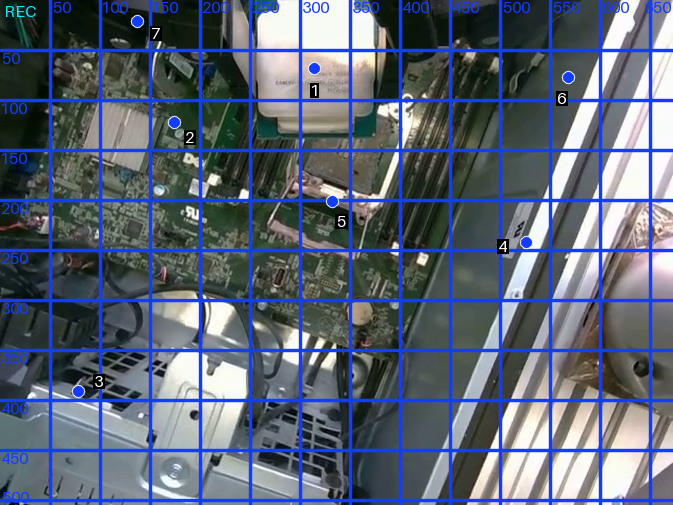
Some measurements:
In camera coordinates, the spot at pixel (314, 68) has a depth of 15 cm.
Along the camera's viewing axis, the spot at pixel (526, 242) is 17 cm out.
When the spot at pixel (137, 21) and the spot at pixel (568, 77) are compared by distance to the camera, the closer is the spot at pixel (137, 21).
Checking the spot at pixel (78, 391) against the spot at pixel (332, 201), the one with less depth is the spot at pixel (78, 391).
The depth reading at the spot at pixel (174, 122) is 31 cm.
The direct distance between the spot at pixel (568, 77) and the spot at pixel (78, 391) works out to 33 cm.
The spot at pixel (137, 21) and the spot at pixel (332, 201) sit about 21 cm from each other.
